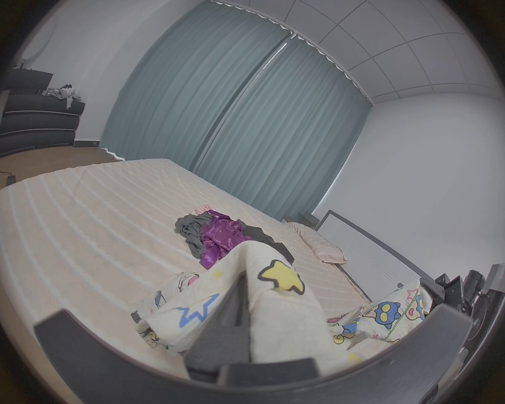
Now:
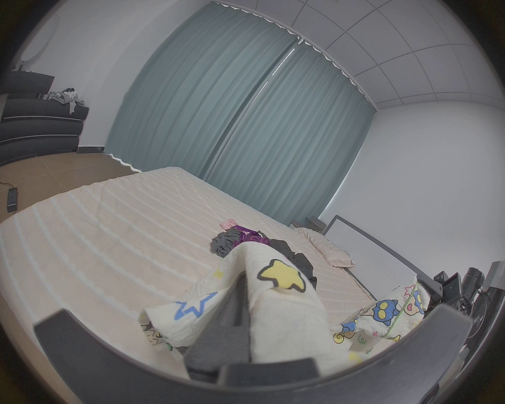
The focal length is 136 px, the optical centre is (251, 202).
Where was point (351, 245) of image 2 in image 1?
[343, 241]
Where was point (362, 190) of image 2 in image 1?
[356, 184]
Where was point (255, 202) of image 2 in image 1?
[246, 196]
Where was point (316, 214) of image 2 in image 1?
[310, 209]
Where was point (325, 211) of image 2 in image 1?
[319, 207]
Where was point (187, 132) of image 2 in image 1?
[178, 126]
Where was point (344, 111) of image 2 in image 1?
[338, 104]
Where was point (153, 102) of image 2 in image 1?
[147, 97]
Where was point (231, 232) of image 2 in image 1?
[203, 216]
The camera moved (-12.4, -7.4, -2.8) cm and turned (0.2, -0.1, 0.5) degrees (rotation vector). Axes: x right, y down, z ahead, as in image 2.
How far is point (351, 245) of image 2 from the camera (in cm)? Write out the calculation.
Same point in image 1: (343, 241)
Lens distortion: too large to triangulate
Depth ≈ 128.7 cm
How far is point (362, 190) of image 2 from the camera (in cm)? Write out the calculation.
Same point in image 1: (356, 184)
Lens distortion: too large to triangulate
Depth ≈ 147.7 cm
